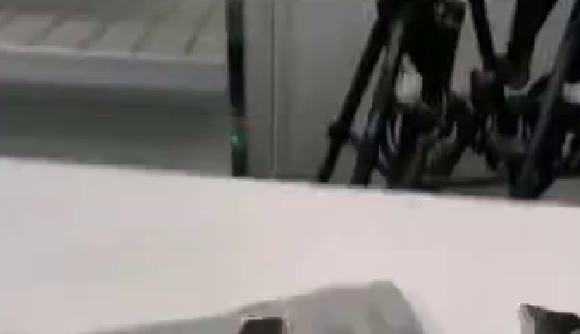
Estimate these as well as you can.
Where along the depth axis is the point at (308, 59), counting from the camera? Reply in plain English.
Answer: From where the picture was taken, the point at (308, 59) is about 46.7 in away.
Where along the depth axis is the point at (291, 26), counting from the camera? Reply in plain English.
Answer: From where the picture was taken, the point at (291, 26) is about 44.8 in away.
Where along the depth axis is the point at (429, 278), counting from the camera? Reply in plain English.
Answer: From where the picture was taken, the point at (429, 278) is about 10.2 in away.
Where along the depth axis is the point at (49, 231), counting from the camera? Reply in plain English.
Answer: From where the picture was taken, the point at (49, 231) is about 11.6 in away.
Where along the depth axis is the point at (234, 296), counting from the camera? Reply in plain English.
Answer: From where the picture was taken, the point at (234, 296) is about 9.9 in away.
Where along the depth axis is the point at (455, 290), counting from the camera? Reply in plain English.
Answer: From where the picture was taken, the point at (455, 290) is about 9.9 in away.
